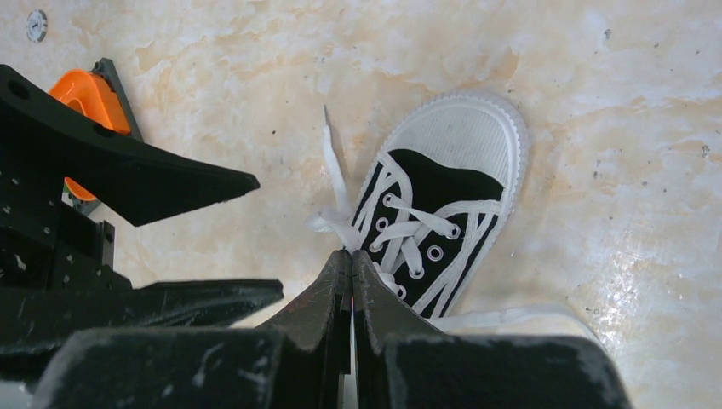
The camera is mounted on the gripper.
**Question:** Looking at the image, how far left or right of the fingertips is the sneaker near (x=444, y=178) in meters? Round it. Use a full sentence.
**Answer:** The left/right displacement of the sneaker near (x=444, y=178) relative to the tool tip is 0.05 m to the right.

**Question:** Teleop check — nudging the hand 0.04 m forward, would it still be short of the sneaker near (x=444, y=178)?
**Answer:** yes

